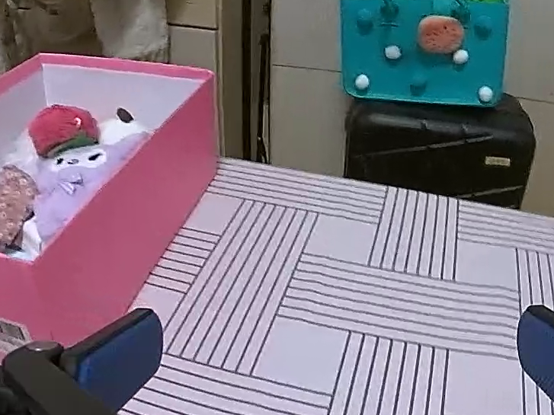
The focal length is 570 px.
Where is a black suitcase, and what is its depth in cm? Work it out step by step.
Location: (440, 146)
Edges: (345, 121), (534, 156)
Apparent span = sqrt((534 - 345)**2 + (156 - 121)**2) = 192 px
Actual span ~ 34.8 cm
Depth = focal length * actual span / apparent span = 570 * 34.8 / 192 = 103.3 cm
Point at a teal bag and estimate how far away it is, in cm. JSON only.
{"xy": [424, 47], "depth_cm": 93.8}
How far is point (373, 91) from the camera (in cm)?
102.2
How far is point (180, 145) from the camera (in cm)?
44.1
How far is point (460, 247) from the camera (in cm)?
48.0
